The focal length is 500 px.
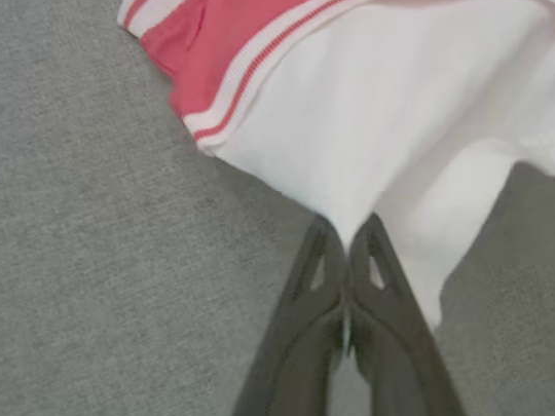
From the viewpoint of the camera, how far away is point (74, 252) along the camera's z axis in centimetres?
18.3

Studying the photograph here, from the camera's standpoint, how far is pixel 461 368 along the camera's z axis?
17.1cm

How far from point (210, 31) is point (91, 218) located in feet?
0.26

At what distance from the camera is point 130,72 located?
0.20 meters

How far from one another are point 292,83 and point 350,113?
29mm

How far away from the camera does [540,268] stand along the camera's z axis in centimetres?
18.0

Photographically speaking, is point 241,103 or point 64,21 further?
point 64,21

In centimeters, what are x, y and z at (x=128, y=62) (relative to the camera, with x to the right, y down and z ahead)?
(-5.8, -5.8, 20.4)

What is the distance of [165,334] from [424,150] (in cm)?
10.6

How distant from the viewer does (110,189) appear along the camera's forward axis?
0.621 feet

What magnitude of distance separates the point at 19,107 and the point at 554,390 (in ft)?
0.73

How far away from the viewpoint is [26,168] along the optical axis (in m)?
0.19

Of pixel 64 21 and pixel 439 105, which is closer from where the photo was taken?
pixel 439 105

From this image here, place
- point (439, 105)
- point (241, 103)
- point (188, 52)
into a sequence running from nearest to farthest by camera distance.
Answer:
point (439, 105)
point (241, 103)
point (188, 52)

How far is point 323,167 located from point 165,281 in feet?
0.28

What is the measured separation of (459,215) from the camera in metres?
0.12

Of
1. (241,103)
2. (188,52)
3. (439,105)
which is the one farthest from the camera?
(188,52)

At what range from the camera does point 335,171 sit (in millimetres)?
117

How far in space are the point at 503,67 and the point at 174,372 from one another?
140 mm

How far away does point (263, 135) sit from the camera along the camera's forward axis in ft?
0.49

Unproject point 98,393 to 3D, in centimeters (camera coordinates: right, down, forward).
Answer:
(-5.6, 5.9, 16.9)

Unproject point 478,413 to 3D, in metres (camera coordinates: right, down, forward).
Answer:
(0.069, 0.071, 0.168)

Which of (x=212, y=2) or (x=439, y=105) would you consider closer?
(x=439, y=105)
